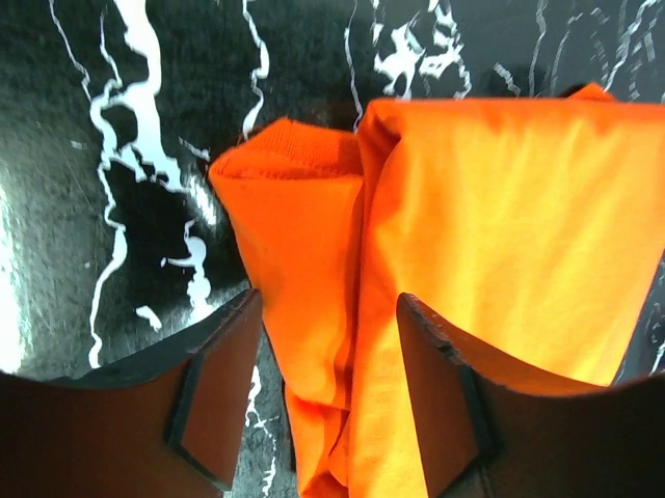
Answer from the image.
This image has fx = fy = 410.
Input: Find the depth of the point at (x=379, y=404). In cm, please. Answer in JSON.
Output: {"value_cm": 16.5}
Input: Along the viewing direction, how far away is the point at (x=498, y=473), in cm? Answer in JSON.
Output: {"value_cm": 6.6}
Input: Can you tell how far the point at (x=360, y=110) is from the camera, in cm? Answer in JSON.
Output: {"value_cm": 16.1}
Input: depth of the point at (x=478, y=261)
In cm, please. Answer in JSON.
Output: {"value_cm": 17.0}
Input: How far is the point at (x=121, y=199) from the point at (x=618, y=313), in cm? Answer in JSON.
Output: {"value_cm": 24.7}
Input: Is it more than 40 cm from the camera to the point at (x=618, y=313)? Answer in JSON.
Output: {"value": false}
